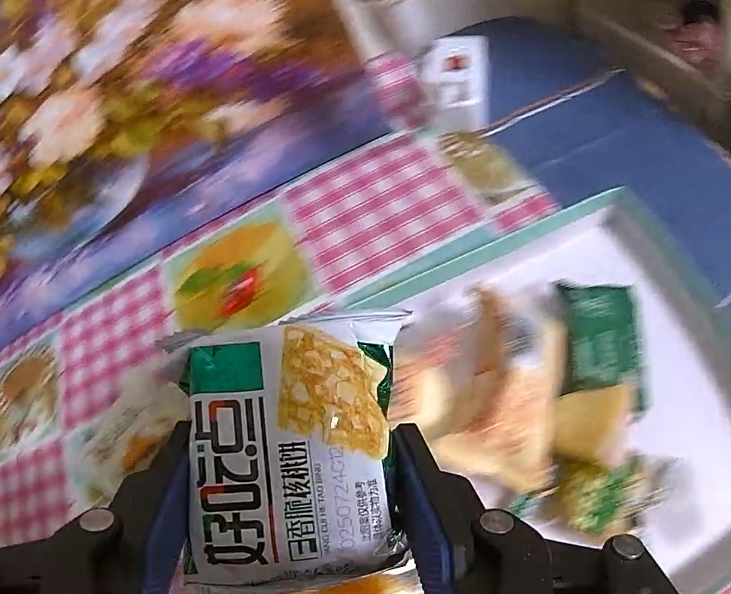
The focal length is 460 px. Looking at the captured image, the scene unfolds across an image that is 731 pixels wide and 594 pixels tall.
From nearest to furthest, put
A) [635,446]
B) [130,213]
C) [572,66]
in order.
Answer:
[635,446] < [130,213] < [572,66]

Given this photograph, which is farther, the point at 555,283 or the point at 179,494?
the point at 555,283

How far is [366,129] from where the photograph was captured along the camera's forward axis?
384 millimetres

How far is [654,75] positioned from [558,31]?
119 millimetres

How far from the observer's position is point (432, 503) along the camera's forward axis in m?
0.08

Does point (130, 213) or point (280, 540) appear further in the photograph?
point (130, 213)

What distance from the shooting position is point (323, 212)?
0.36 metres

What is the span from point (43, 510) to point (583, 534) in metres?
0.38

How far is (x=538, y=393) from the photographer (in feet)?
0.65

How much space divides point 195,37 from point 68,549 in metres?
0.35

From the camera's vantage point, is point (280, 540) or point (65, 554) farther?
point (280, 540)

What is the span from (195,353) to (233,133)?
11.57 inches

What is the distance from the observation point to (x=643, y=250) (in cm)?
26.5

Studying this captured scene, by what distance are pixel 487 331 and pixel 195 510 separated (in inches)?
6.83

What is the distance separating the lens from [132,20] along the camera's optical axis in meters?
0.27

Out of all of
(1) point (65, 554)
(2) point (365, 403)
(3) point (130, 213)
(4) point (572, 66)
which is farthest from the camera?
(4) point (572, 66)

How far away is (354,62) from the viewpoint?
34.6cm

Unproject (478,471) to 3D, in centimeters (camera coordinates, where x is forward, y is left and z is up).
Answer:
(18.9, -5.2, -7.5)

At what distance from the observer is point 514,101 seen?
37.8 cm

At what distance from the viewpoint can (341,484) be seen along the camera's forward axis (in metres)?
0.10

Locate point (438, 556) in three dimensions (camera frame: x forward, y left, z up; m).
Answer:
(0.071, -0.014, -0.045)

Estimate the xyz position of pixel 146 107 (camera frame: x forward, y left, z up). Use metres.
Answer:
(0.314, 0.168, 0.154)

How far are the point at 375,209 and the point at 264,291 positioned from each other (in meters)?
0.10
